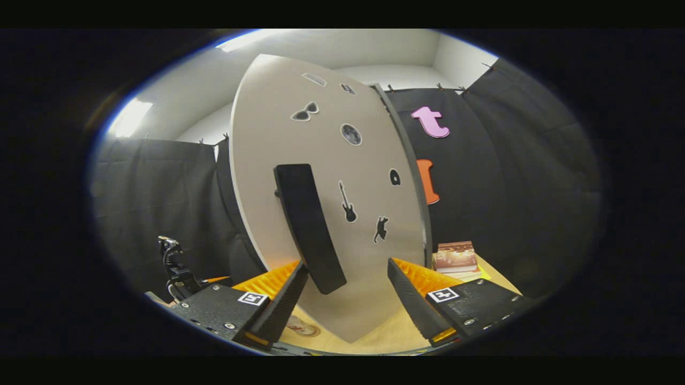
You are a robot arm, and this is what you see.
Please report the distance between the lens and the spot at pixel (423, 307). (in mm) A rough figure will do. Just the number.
63
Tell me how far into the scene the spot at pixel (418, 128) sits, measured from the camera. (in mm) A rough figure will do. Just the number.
742
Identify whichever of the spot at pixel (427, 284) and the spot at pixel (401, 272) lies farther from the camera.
spot at pixel (401, 272)
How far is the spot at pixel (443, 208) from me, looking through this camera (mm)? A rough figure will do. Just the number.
762
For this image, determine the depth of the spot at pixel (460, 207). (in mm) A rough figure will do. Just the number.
717
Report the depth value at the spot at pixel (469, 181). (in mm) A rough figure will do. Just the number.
673
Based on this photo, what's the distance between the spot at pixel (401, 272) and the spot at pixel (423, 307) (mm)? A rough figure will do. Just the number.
50
